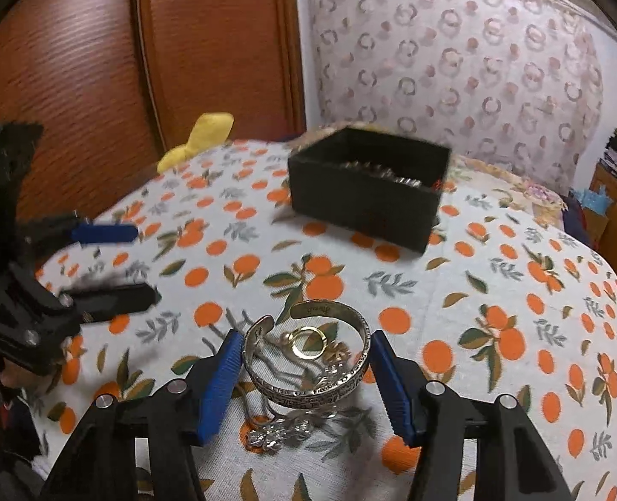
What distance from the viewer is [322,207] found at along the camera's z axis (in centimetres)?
22.9

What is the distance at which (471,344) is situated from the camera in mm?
136

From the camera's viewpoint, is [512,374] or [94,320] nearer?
[94,320]

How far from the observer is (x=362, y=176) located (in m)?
0.19

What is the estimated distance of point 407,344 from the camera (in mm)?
142

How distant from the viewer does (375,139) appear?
11.07 inches

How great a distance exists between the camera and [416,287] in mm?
174

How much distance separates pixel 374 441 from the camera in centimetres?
10.1

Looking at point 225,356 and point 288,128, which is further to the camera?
point 288,128

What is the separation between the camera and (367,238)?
0.22 meters

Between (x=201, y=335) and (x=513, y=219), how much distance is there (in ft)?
1.09

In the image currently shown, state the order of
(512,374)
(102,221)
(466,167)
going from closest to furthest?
(512,374)
(102,221)
(466,167)

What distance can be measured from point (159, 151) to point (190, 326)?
853 mm

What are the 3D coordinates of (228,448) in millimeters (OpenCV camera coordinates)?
(-41, 100, 101)

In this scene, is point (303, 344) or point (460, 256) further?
point (460, 256)

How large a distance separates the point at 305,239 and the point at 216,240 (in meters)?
0.08

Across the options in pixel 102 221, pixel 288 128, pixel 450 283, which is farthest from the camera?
pixel 288 128

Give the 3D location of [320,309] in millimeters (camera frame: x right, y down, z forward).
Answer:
(7, 32, 139)

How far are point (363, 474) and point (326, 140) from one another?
281 mm

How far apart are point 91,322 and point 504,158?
2210 millimetres

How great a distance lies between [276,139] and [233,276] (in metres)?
1.18

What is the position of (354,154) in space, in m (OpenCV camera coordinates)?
(0.056, -0.119, 0.304)

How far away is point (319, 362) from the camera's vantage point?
5.43 inches
